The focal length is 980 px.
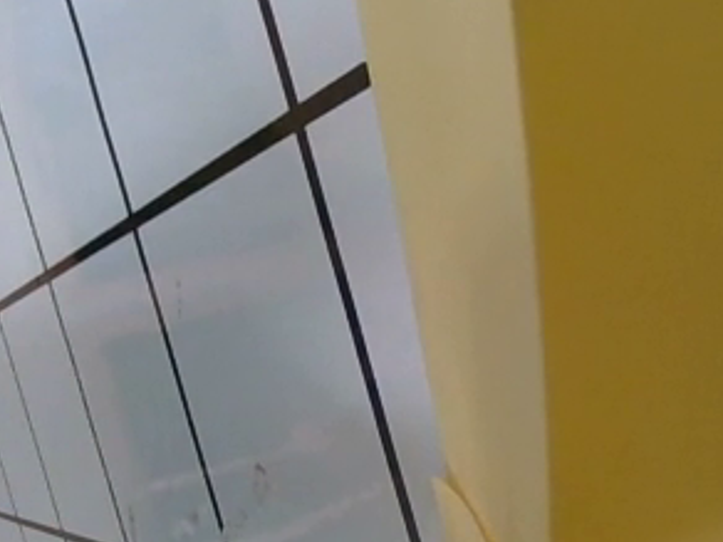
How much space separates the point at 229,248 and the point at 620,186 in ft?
0.386

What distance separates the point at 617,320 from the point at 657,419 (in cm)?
1.3

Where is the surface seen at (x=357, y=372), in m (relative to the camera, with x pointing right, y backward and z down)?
(0.000, -0.179, 0.018)

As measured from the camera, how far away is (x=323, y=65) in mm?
165

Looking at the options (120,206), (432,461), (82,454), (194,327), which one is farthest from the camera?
(82,454)

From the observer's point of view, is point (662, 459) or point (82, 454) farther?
point (82, 454)

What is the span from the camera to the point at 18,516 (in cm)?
52.4

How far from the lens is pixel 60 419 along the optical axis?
0.385 metres

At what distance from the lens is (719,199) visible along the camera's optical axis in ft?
0.330

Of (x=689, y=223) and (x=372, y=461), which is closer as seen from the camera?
(x=689, y=223)

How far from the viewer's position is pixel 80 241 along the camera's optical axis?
30.6 cm

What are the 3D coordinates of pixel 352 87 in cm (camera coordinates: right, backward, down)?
(-0.1, -15.8, -2.9)

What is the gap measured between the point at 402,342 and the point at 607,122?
0.063 meters

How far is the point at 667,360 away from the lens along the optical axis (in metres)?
0.112

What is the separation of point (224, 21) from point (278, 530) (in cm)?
11.4

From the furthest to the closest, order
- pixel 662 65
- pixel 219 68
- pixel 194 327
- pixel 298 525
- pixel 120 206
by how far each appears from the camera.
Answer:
pixel 120 206 → pixel 194 327 → pixel 298 525 → pixel 219 68 → pixel 662 65

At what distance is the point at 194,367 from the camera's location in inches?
9.85

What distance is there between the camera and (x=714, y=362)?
10.6 cm

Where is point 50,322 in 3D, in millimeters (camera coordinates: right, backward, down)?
(-108, -363, 19)

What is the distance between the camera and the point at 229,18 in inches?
7.47

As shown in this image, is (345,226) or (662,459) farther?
(345,226)

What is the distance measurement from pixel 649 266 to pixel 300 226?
8.6 cm
